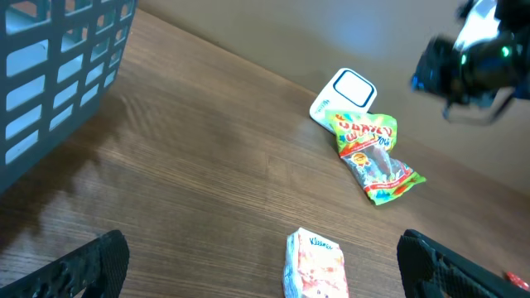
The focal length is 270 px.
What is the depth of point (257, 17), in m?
0.53
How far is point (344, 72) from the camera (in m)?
0.53
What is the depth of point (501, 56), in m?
0.25
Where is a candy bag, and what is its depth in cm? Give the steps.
Location: (365, 131)
Edge pixels: (354, 113), (397, 196)
Span in the image = sqrt((397 - 354)**2 + (196 - 113)**2) = 93 px
Physical span ~ 15.8 cm
Depth = focal length * physical span / span in the image = 270 * 15.8 / 93 = 45.9 cm
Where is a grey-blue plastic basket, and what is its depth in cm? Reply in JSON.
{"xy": [55, 48], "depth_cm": 14.7}
